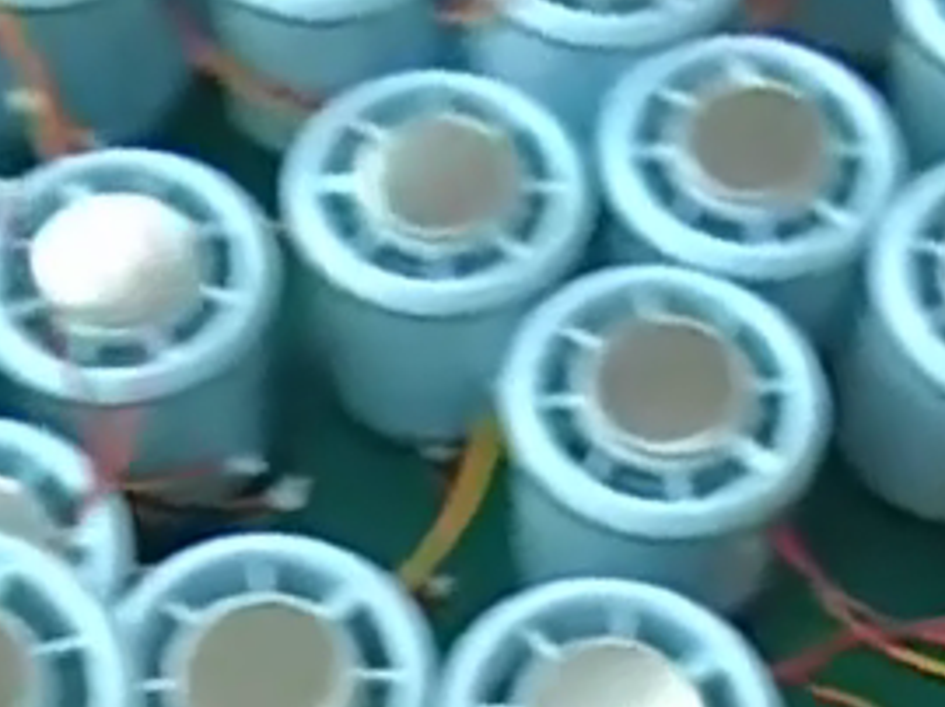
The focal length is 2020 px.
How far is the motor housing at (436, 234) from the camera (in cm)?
41.9
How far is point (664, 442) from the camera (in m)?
0.371
